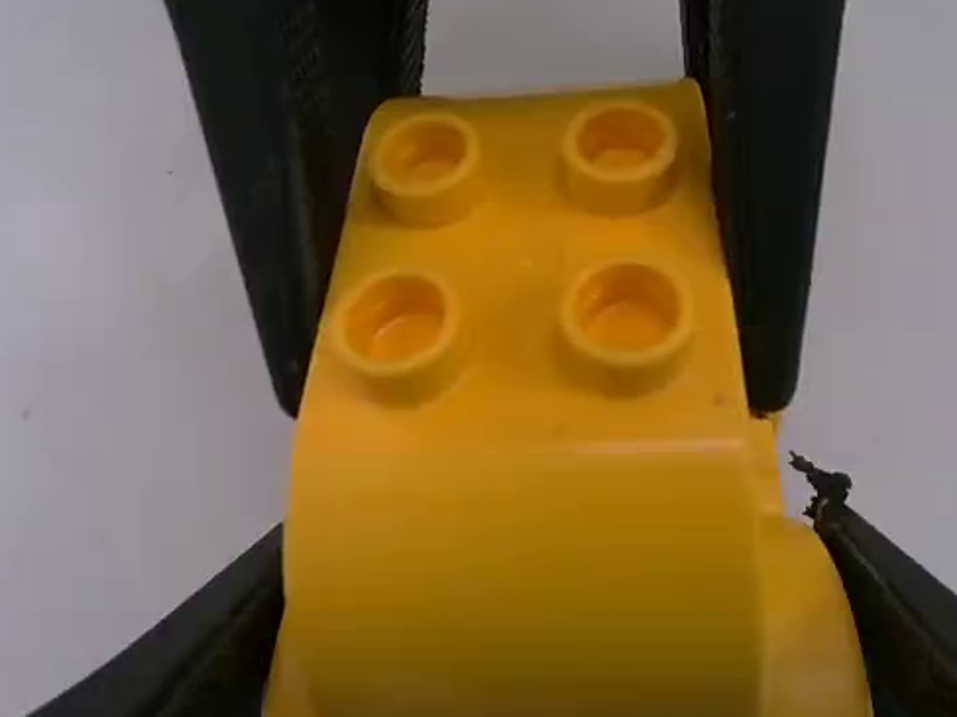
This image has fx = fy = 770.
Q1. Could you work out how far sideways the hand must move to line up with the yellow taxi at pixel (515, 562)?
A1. Left: 4 millimeters

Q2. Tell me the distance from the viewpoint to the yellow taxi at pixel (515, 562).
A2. 57 millimeters

